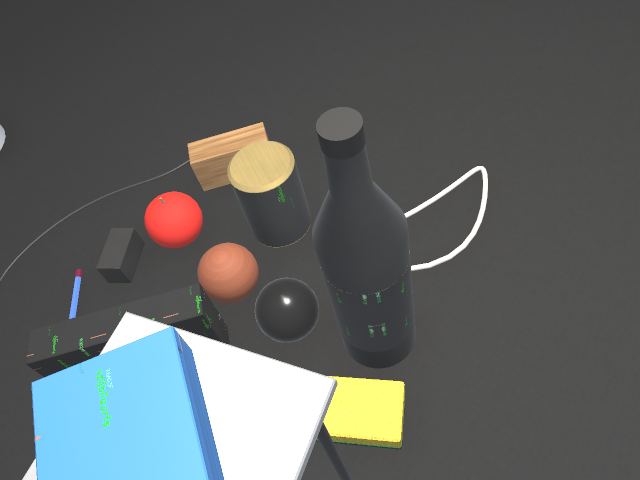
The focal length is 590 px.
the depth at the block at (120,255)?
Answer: Around 690 mm.
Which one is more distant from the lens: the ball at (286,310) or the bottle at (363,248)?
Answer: The ball.
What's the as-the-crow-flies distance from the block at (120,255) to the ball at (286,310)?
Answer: Around 236 mm.
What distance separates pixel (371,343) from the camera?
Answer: Around 546 mm.
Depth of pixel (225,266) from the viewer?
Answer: Around 617 mm.
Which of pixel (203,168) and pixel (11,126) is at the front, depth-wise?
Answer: Pixel (203,168).
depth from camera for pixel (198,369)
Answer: Around 288 mm.
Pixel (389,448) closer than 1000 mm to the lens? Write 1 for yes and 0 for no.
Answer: 1
